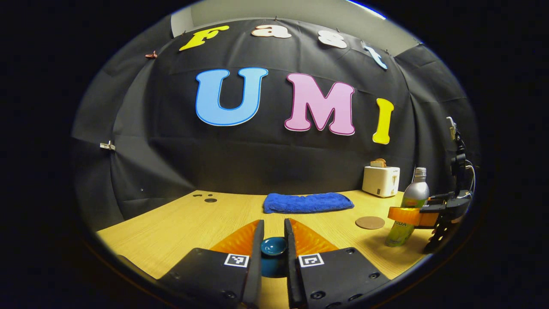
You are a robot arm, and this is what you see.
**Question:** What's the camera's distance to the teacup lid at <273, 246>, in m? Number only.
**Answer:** 0.082

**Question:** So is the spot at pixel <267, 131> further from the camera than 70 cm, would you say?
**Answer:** no

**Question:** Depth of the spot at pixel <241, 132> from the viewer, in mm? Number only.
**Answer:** 539

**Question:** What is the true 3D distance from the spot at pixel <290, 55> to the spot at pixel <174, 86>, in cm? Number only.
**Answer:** 60.8

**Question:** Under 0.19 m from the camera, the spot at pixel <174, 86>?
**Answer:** no

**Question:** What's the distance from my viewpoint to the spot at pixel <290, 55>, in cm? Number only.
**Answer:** 51.3

